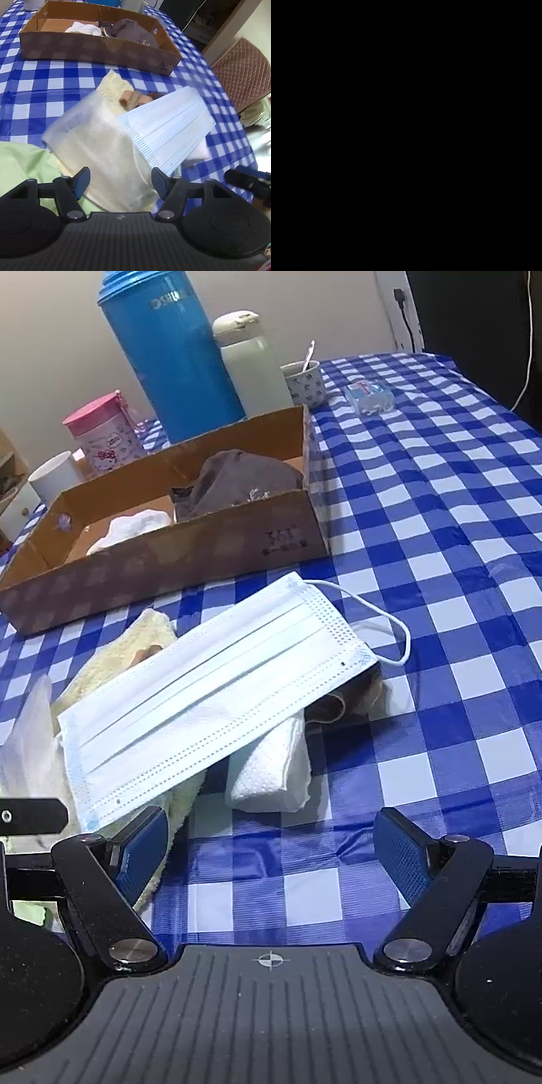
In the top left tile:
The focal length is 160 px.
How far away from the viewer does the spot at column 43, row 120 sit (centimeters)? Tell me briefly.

Roughly 19.7 cm from the viewpoint.

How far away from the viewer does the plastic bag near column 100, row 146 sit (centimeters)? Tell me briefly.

Roughly 16.7 cm from the viewpoint.

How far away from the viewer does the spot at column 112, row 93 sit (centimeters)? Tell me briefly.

Roughly 24.7 cm from the viewpoint.

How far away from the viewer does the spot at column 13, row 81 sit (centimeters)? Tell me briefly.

Roughly 19.8 cm from the viewpoint.

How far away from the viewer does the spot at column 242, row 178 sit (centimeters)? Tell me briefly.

Roughly 14.5 cm from the viewpoint.

